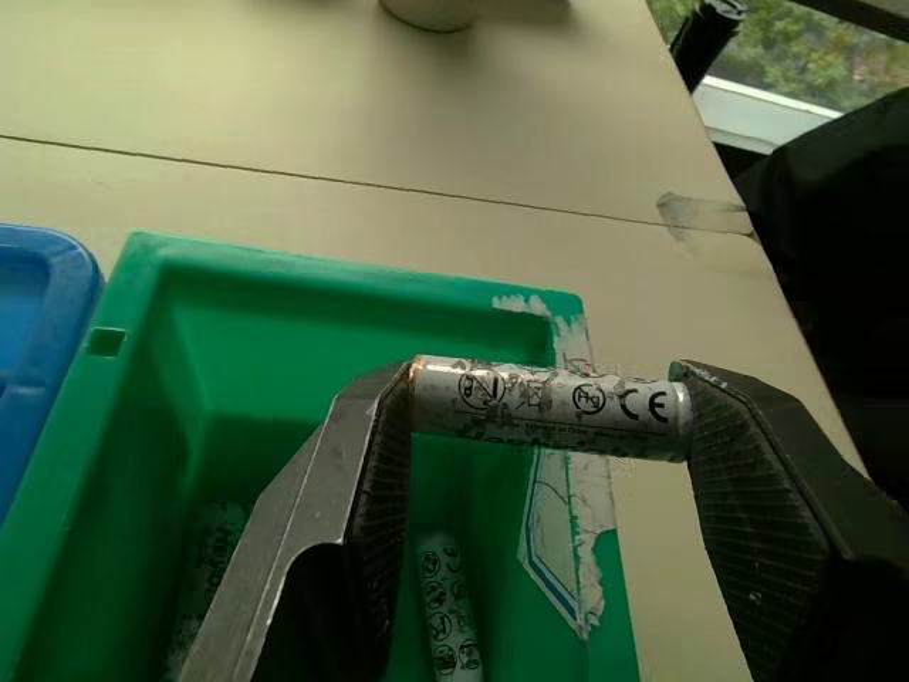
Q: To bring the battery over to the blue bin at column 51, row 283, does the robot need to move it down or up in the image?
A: up
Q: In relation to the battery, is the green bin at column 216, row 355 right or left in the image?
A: left
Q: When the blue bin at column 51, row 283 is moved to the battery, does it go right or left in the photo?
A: right
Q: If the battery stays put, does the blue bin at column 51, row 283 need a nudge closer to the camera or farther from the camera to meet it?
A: closer
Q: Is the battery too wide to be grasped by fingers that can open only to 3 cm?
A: no
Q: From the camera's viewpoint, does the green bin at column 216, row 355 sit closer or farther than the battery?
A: farther
